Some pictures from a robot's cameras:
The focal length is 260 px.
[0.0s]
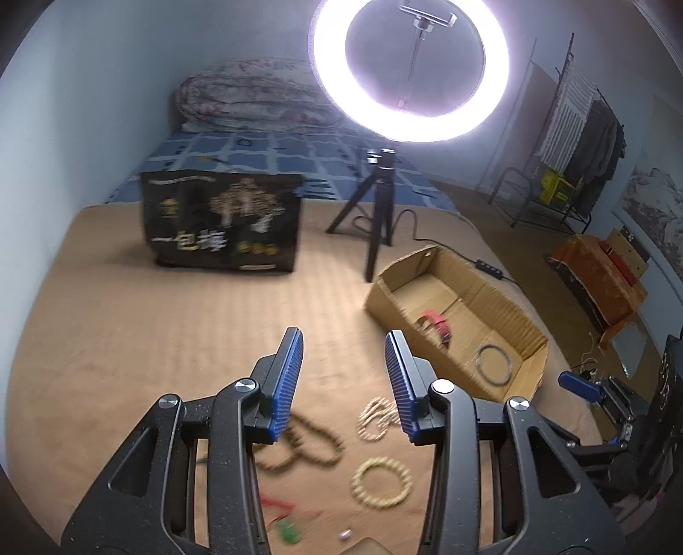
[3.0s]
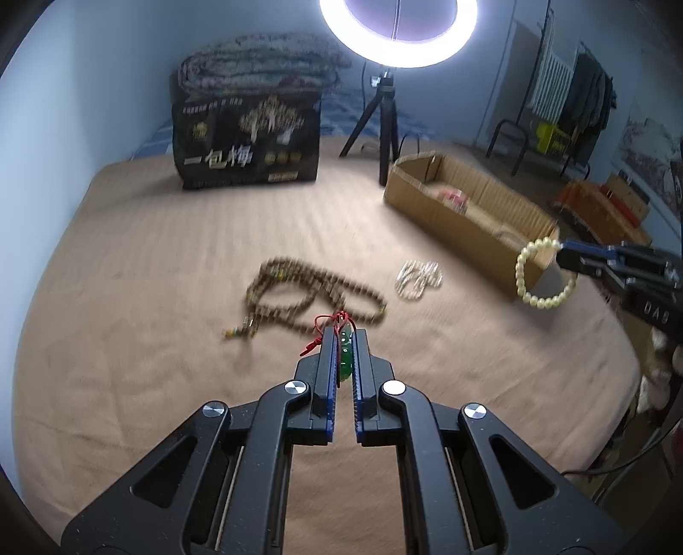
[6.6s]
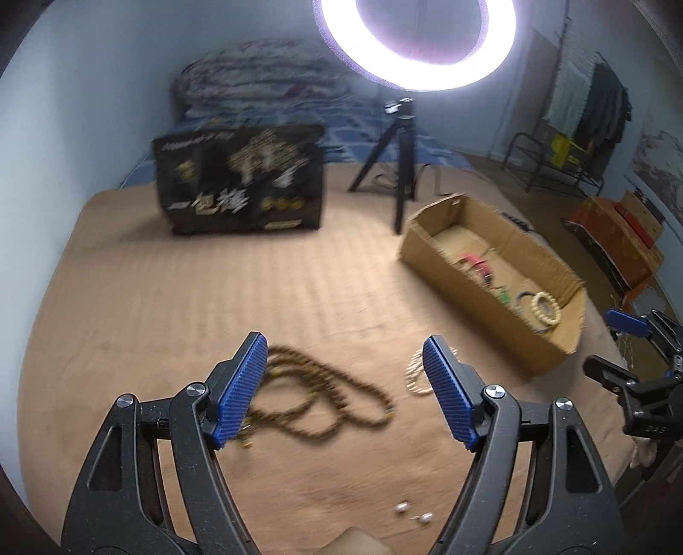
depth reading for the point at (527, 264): 342 millimeters
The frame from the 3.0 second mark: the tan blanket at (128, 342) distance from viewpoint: 186 millimeters
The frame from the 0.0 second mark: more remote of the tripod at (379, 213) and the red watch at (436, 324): The tripod
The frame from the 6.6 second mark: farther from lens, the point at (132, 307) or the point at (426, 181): The point at (426, 181)
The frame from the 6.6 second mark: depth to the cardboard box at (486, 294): 246 millimeters
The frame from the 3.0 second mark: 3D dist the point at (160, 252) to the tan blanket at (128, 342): 125 millimeters
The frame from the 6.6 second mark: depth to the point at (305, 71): 805 millimeters
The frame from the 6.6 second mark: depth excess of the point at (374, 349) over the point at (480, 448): 197 millimeters
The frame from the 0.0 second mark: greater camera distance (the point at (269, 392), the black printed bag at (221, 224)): The black printed bag at (221, 224)
